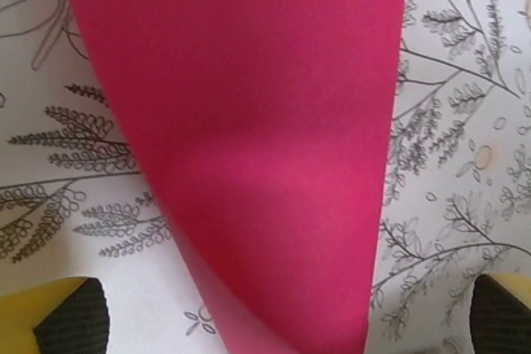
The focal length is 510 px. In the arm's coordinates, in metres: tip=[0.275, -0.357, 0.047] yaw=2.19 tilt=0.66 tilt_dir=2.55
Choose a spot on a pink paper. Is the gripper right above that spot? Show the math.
Pink paper: pixel (275, 152)
Where the gripper would land: (213, 238)
Gap right in the picture ~ 0.015 m
Gap up in the picture ~ 0.020 m
Picture right, in the arm's axes = (cos(yaw), sin(yaw)) = (cos(2.19), sin(2.19)) = (-0.580, 0.814)
Picture up, in the arm's axes = (-sin(yaw), cos(yaw)) = (-0.814, -0.580)
Move = gap right * picture right + gap up * picture up = 0.015 * (-0.580, 0.814) + 0.020 * (-0.814, -0.580) = (-0.025, 0.001) m
New position = tip + move = (0.275, -0.357) + (-0.025, 0.001) = (0.250, -0.356) m
Length of the move = sqrt((-0.025)**2 + 0.001**2) = 0.025 m
Lined up (within 0.02 m)? 0.025 >= 0.02, so no
